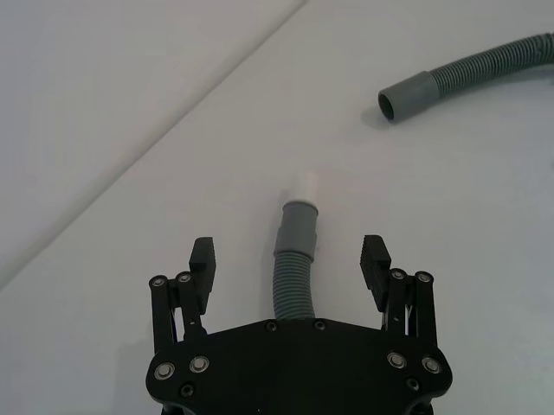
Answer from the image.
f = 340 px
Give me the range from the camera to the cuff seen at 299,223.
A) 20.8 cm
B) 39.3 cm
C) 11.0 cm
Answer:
A
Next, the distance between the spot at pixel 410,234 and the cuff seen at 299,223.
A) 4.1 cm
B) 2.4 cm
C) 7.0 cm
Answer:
C
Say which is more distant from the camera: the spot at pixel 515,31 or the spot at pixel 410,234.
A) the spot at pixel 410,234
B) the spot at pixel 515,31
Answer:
B
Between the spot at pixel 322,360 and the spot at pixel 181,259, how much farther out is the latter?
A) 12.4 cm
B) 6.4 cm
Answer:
A
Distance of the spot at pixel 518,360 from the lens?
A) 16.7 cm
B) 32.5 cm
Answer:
A
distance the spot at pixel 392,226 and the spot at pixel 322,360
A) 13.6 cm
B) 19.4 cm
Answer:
A
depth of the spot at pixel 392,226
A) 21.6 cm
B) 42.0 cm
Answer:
A
